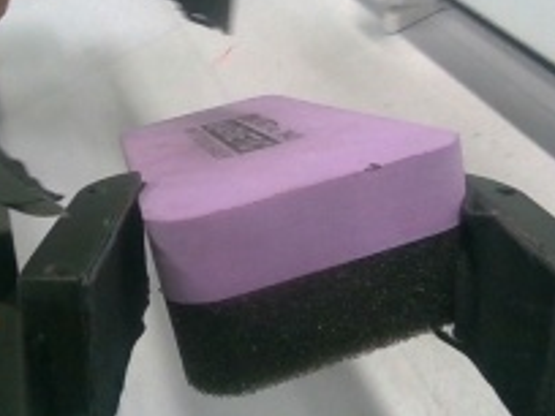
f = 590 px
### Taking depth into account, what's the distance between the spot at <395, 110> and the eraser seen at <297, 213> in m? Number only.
0.165

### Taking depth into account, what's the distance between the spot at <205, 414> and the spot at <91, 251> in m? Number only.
0.121

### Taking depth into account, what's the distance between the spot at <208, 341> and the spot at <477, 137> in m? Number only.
0.162

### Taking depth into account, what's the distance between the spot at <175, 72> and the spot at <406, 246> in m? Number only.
0.221

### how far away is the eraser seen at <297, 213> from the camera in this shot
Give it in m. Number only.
0.075

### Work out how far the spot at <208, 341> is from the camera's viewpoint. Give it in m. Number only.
0.077

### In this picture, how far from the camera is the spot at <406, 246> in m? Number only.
0.082

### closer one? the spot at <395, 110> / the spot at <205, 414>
spot at <205, 414>

